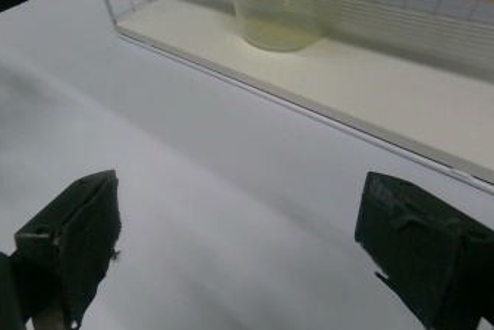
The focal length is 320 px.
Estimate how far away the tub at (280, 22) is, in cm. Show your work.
Real size ~ 8.2 cm
Edge pixels: (239, 25), (330, 25)
Apparent size = 330 - 239 = 91 px
Distance from the camera = focal length * real size / apparent size = 320 * 8.2 / 91 = 28.8 cm
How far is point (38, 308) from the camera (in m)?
0.07
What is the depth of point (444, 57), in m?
0.23
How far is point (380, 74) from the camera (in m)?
0.23
